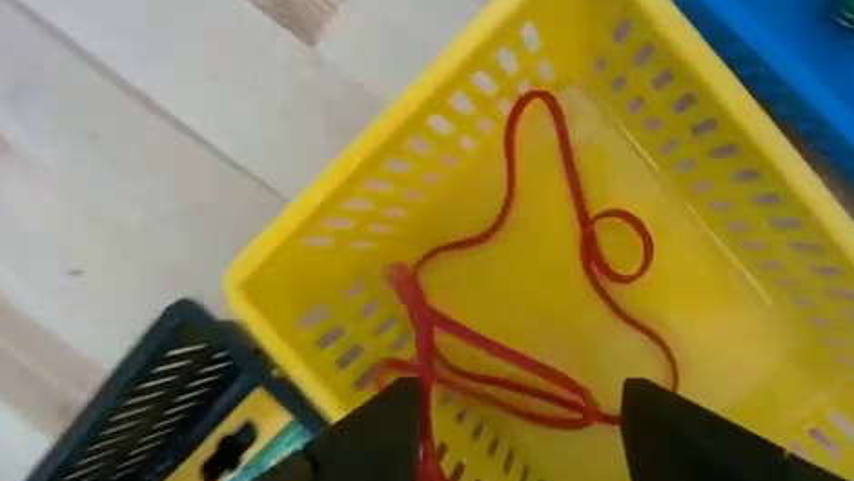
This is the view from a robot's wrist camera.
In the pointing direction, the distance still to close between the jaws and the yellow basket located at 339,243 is six centimetres.
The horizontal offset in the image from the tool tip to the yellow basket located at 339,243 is four centimetres left.
